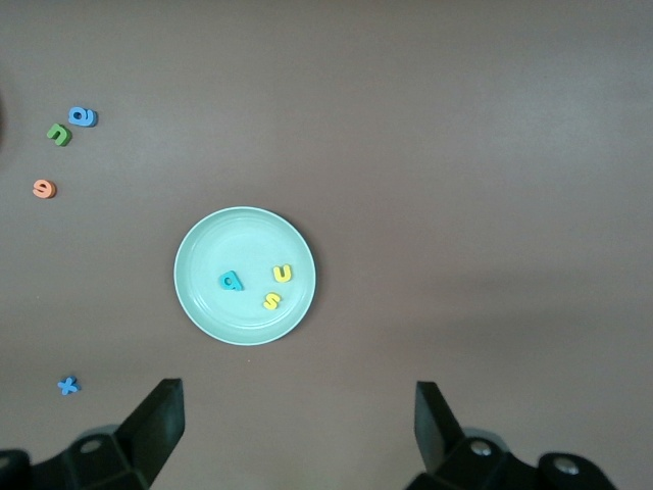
jaw tip to the blue plate near x=248, y=242 distance - 41.9 centimetres.
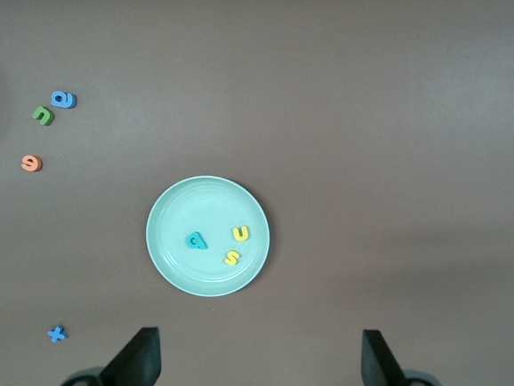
jaw tip to the round pale mint-green plate near x=208, y=205 distance - 42.2 centimetres.
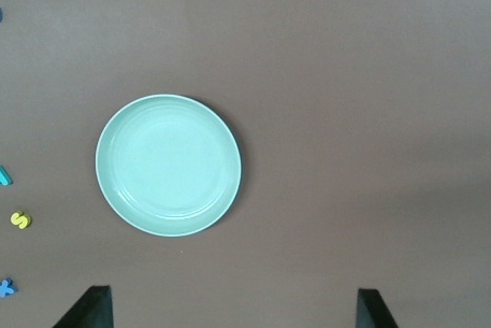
jaw tip to the blue plate near x=169, y=161 distance - 43.7 centimetres.
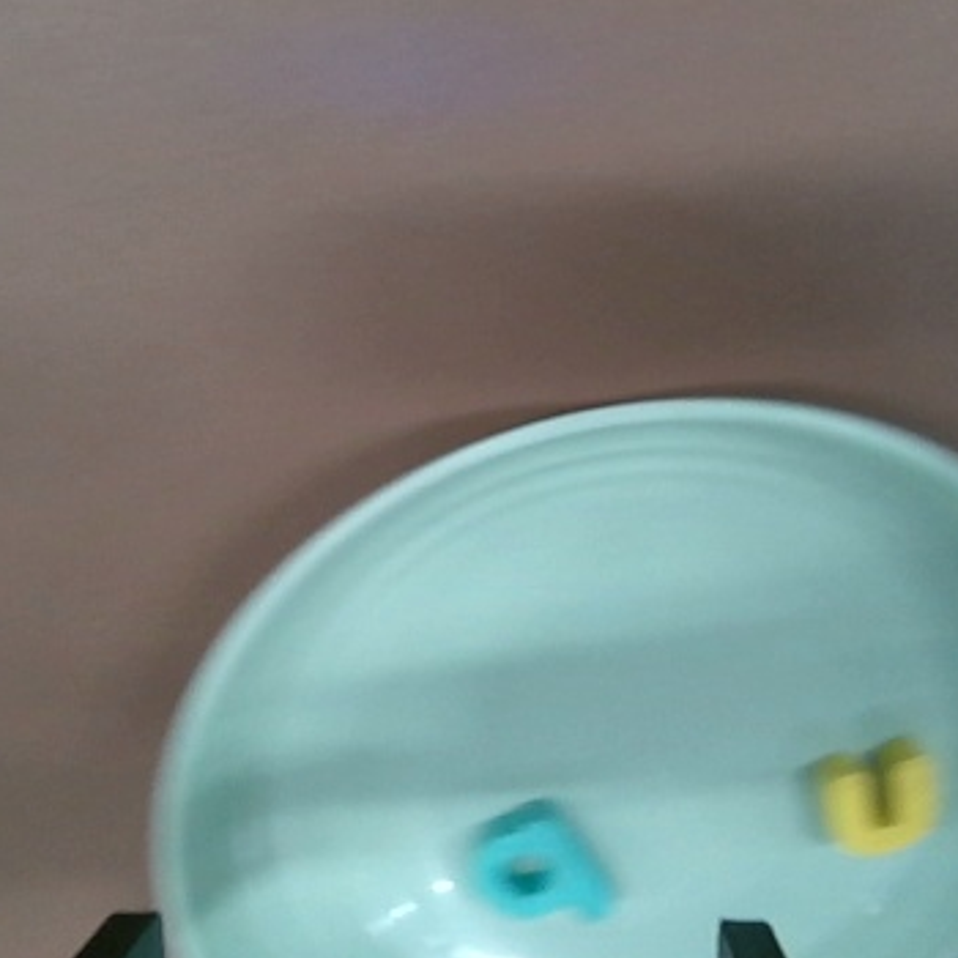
jaw tip to the round pale mint-green plate near x=630, y=611 distance - 7.8 centimetres.
